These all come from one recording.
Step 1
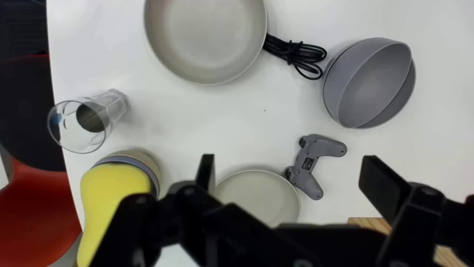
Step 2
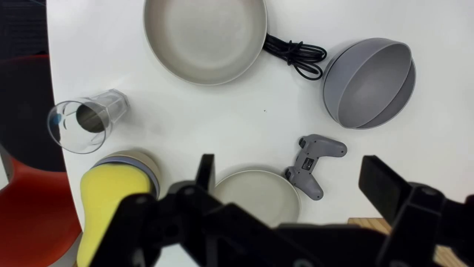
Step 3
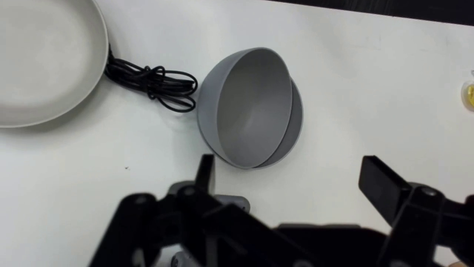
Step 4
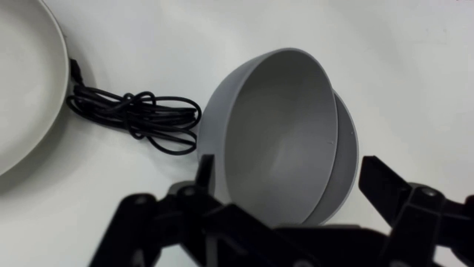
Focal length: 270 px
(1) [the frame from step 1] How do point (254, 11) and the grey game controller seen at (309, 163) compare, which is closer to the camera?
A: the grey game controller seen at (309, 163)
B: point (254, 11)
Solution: B: point (254, 11)
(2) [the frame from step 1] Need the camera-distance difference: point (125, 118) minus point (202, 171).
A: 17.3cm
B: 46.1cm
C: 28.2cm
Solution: B: 46.1cm
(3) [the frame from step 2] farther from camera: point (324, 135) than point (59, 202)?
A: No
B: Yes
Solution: A: No
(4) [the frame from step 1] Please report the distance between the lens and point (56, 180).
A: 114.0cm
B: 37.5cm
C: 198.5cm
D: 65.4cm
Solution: A: 114.0cm
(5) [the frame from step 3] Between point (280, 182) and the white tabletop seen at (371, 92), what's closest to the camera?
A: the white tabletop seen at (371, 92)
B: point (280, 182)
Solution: B: point (280, 182)
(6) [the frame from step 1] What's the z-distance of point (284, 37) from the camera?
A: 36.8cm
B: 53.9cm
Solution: B: 53.9cm
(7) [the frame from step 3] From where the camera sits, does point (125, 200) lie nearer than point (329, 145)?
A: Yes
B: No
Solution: A: Yes
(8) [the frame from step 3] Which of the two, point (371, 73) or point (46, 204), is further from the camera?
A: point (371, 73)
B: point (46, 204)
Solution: A: point (371, 73)
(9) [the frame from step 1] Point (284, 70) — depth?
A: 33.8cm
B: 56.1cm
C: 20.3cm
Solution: B: 56.1cm
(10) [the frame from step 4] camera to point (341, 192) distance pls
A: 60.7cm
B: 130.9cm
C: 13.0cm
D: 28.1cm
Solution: D: 28.1cm
